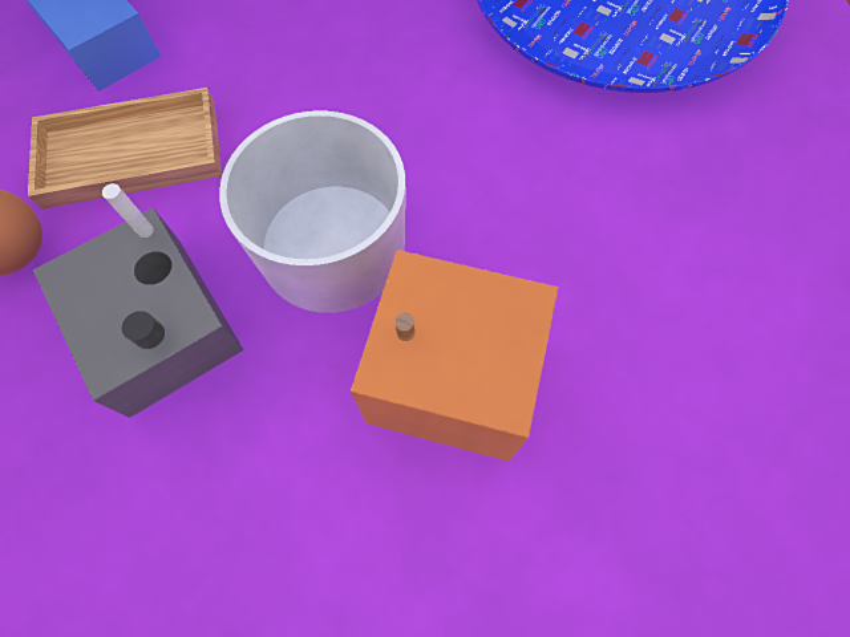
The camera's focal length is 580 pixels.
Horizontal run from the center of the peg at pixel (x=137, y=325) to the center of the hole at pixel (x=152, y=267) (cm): 4 cm
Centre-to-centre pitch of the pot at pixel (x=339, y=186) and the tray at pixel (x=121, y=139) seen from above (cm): 17 cm
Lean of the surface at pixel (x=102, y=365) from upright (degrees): 90 degrees
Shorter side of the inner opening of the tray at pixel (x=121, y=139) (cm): 6 cm
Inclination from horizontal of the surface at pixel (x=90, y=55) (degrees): 90 degrees
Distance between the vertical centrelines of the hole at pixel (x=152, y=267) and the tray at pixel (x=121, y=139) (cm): 13 cm
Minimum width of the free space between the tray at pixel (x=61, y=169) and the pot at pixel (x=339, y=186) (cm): 5 cm
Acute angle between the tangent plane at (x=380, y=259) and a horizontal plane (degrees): 87 degrees
